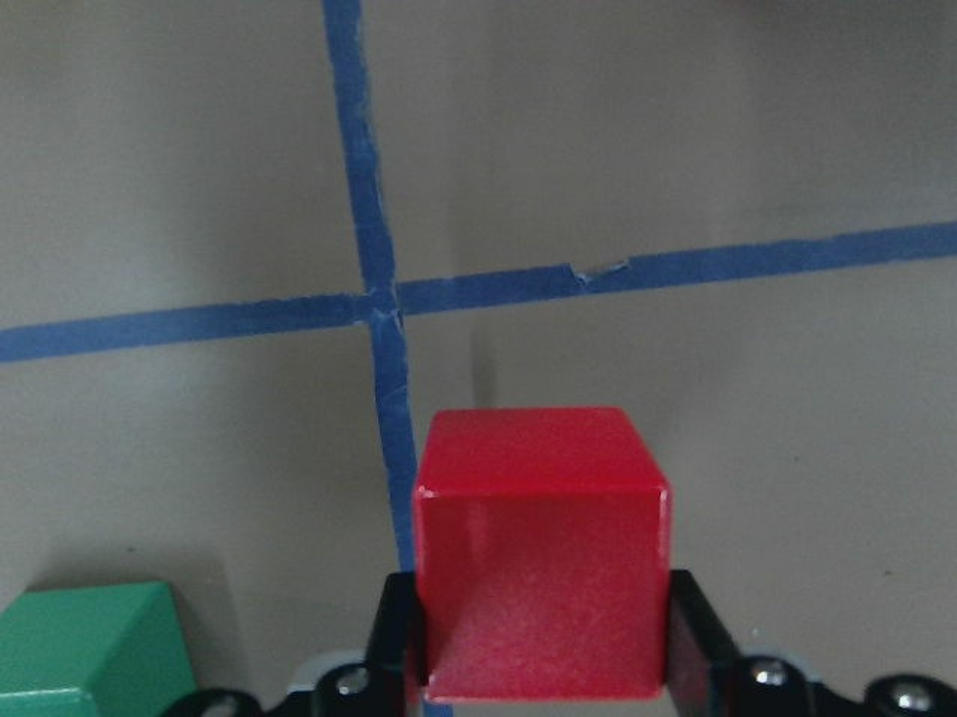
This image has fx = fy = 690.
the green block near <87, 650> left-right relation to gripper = left
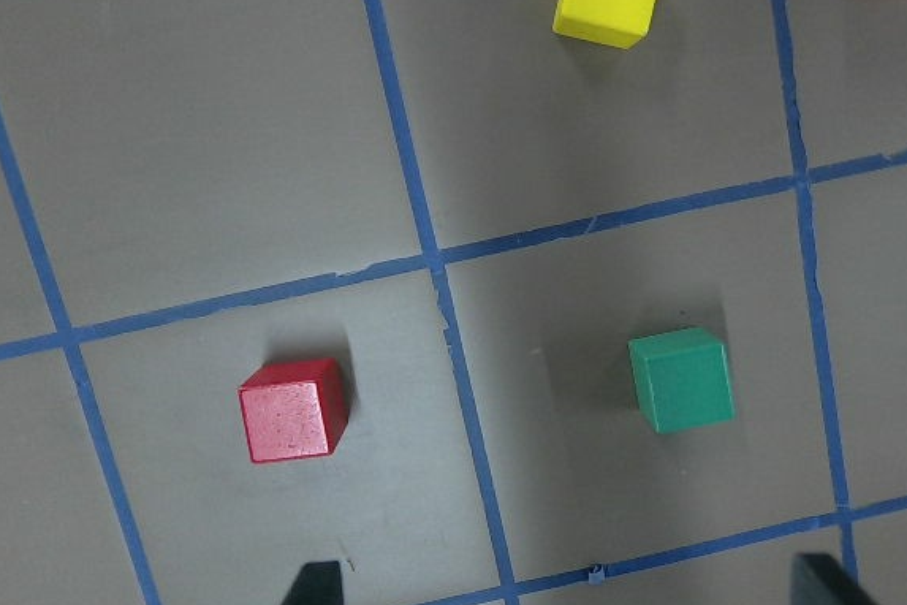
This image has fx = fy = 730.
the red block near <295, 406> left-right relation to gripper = left
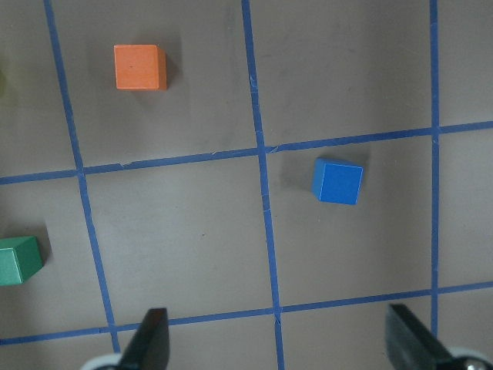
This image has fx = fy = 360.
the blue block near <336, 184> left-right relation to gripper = right
